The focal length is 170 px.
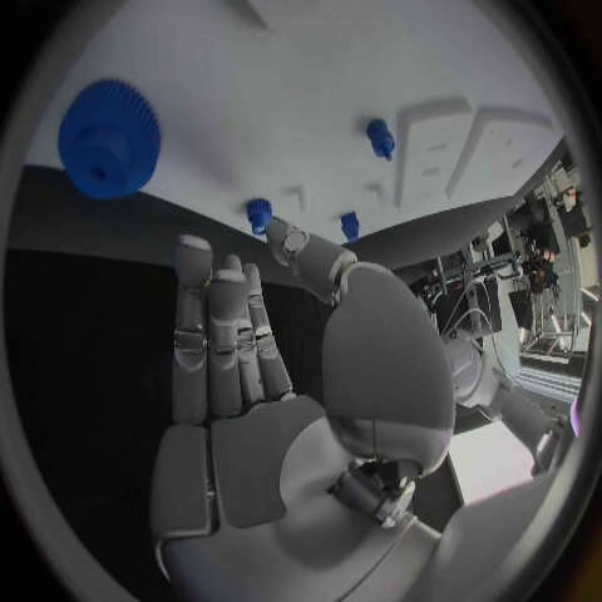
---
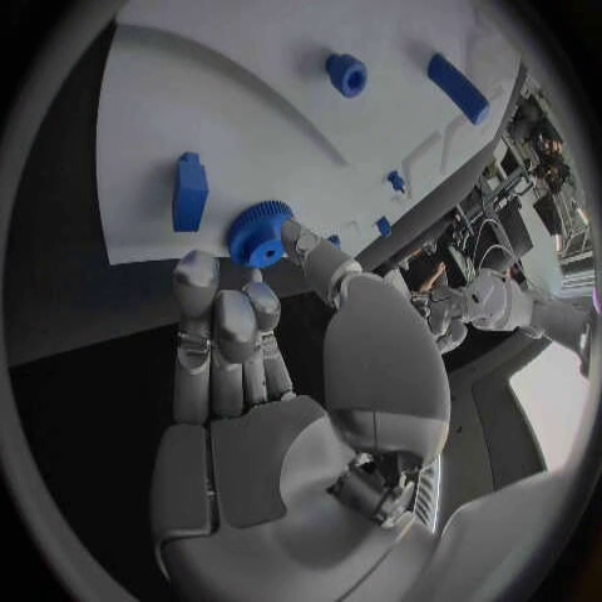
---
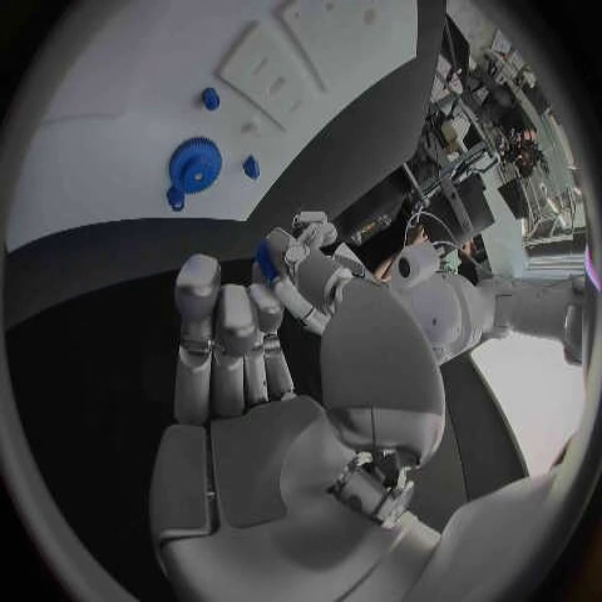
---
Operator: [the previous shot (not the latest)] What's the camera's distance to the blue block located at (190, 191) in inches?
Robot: 2.1
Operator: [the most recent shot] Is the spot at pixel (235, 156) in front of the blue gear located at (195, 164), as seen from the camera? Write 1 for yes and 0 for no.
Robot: 0
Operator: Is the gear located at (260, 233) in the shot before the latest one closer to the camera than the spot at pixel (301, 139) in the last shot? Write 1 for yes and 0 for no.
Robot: 1
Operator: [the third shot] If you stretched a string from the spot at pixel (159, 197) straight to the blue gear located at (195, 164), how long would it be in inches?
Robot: 2.6
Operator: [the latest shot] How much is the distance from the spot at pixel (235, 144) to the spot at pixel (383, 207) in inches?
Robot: 51.7
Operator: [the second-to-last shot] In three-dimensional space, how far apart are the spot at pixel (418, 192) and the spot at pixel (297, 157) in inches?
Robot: 9.0
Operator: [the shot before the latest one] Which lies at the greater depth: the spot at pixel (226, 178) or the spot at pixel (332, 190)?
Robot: spot at pixel (332, 190)
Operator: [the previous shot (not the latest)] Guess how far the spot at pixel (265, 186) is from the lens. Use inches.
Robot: 4.1
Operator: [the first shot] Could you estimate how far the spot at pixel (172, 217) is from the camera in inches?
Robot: 5.0
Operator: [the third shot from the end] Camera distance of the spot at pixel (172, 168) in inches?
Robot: 3.1
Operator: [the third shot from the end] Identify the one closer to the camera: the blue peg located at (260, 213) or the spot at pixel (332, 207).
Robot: blue peg located at (260, 213)
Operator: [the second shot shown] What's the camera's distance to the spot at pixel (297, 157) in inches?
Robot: 3.8
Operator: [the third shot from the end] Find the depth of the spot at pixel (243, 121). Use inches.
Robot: 2.7
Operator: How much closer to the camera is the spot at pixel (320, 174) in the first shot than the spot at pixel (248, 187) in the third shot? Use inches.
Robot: 5.1
